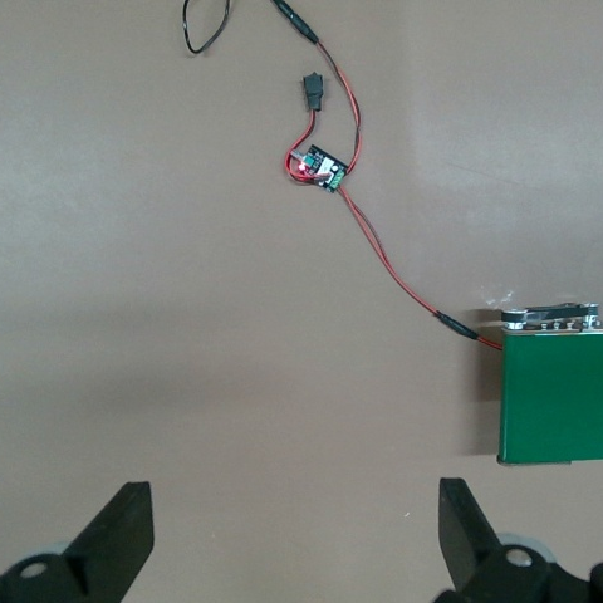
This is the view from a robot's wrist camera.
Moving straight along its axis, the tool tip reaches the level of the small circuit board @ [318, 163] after 41cm.
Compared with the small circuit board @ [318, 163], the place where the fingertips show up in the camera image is lower.
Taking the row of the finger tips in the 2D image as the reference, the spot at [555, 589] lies below it.
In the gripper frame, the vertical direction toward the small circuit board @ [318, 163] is up.
